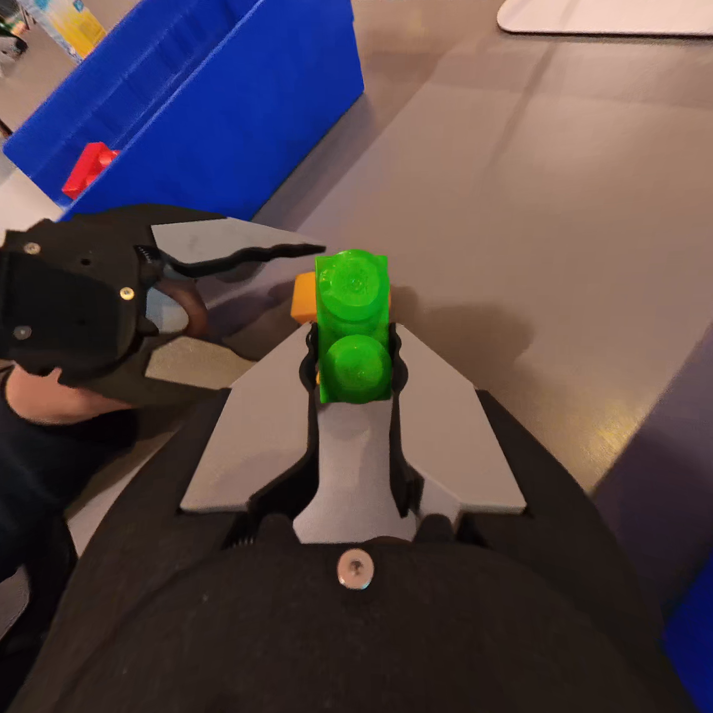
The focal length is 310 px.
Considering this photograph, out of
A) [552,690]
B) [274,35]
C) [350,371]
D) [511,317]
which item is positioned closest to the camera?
[552,690]

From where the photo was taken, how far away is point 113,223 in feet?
0.522

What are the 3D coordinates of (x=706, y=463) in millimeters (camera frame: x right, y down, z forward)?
(147, 45, 132)

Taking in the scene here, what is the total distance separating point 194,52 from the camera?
0.337 m

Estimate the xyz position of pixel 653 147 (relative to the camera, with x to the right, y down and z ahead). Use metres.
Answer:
(0.178, -0.126, 0.187)

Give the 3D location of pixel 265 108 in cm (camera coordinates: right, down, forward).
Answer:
(-7.1, -19.4, 24.1)

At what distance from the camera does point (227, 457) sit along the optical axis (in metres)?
0.072

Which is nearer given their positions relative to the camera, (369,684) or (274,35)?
(369,684)

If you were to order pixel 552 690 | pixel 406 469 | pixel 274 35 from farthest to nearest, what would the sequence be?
pixel 274 35 > pixel 406 469 > pixel 552 690

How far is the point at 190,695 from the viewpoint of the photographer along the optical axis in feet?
0.124

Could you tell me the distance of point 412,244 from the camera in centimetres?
22.1

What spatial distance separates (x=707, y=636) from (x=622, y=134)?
0.256 meters

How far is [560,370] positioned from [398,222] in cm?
14.8

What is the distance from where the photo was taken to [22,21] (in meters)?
1.335

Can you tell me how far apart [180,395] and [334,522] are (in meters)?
0.107

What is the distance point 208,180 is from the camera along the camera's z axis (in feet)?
0.786

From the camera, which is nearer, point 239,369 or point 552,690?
point 552,690

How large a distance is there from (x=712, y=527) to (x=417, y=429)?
143 mm

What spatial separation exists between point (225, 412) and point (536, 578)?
0.250ft

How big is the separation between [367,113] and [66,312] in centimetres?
29.2

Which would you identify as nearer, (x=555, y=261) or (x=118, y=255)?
(x=118, y=255)

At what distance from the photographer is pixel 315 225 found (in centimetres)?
26.0

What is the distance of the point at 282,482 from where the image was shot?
0.067 m
